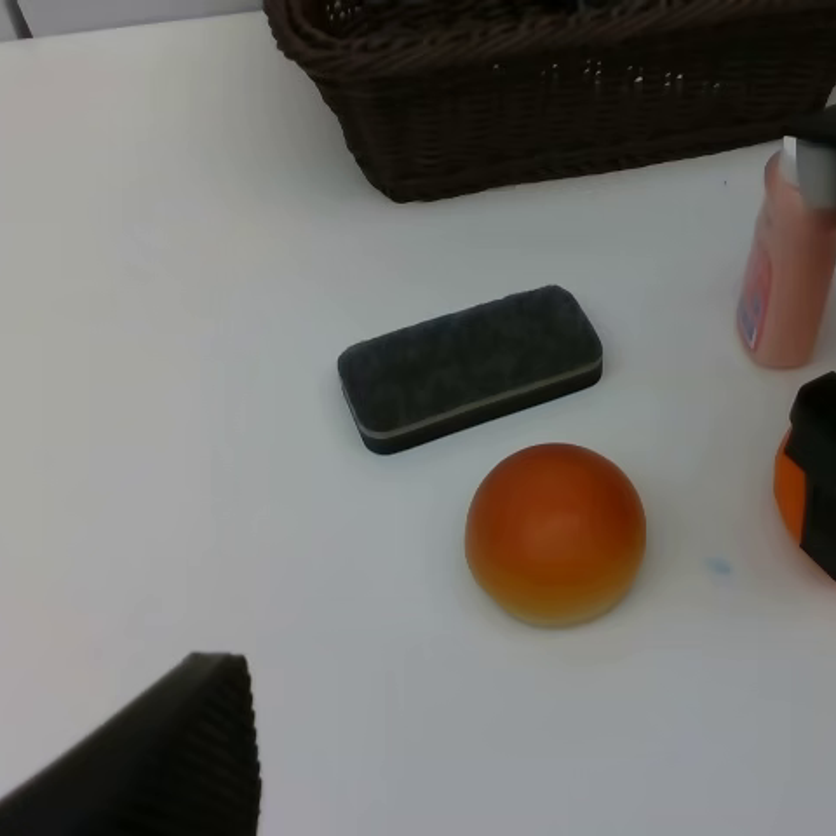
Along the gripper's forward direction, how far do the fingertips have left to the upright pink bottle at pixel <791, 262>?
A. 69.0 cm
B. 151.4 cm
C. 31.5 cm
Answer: C
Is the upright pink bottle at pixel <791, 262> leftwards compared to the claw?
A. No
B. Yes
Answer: A
